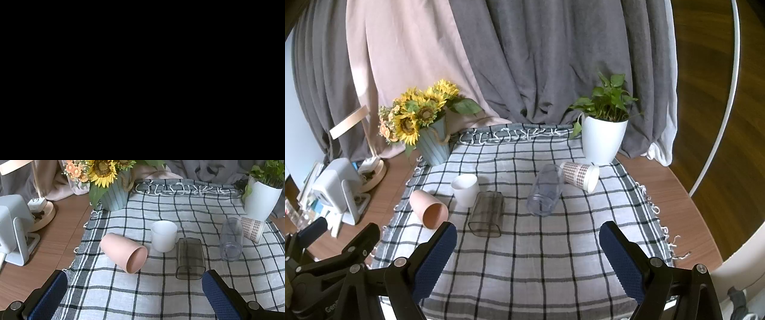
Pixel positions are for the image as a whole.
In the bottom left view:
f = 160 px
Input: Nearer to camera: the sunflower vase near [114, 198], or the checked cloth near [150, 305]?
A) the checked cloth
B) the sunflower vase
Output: A
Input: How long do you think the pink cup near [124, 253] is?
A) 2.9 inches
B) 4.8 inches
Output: B
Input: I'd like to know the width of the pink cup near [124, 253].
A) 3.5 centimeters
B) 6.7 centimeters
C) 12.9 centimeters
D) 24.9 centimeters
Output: B
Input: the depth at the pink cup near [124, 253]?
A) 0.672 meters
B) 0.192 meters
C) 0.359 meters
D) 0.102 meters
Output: C
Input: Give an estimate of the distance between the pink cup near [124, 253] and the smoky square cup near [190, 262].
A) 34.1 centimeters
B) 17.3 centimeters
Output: B
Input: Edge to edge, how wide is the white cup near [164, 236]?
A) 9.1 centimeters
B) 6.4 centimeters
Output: B
